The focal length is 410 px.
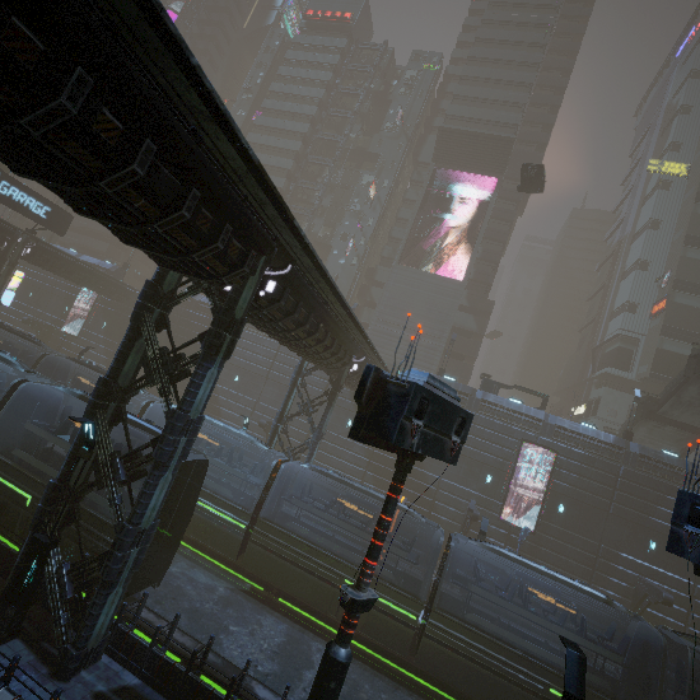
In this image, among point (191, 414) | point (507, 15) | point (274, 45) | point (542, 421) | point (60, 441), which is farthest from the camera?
point (274, 45)

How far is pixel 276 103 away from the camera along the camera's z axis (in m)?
58.6

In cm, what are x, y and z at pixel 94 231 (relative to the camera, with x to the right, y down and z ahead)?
(-4174, -1951, 6438)

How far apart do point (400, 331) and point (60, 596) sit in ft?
138

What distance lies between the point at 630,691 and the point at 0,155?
83.9ft

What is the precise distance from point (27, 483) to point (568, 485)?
34168 millimetres

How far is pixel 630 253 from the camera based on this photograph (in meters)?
57.7

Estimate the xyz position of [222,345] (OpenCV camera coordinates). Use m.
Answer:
(-3.55, -0.14, 11.15)

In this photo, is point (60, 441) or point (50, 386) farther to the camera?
point (50, 386)

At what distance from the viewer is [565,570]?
103ft

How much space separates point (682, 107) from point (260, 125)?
195 feet

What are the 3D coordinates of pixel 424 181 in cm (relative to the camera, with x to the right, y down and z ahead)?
(961, -2205, 5265)

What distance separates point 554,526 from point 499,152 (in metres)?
41.6

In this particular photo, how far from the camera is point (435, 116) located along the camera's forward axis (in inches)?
2361

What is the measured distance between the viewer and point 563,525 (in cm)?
3218

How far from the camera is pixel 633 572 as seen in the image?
3072 cm

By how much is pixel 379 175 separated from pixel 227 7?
4533 centimetres

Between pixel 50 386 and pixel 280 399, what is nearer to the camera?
pixel 50 386

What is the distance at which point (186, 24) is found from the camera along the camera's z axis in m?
65.9

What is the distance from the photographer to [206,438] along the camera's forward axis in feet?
67.8

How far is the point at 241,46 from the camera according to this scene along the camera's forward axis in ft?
240

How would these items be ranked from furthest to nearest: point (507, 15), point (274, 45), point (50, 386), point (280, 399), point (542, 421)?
point (274, 45), point (507, 15), point (280, 399), point (542, 421), point (50, 386)

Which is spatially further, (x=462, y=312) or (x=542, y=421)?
(x=462, y=312)
